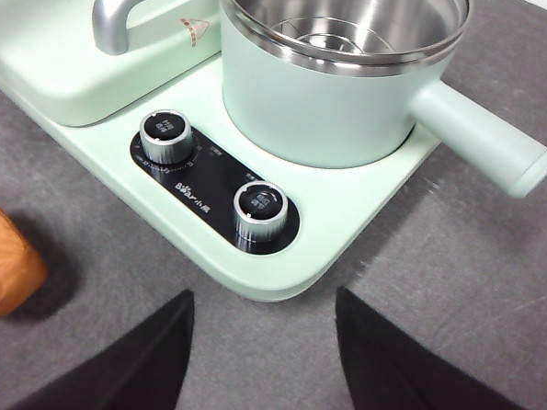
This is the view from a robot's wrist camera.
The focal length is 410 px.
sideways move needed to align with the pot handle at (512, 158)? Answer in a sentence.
Taken left-right from the claw, the pot handle at (512, 158) is located 13.3 centimeters right.

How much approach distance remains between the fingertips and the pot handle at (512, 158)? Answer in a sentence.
Looking down the gripper's axis, the fingertips are behind the pot handle at (512, 158) by 11.3 centimeters.

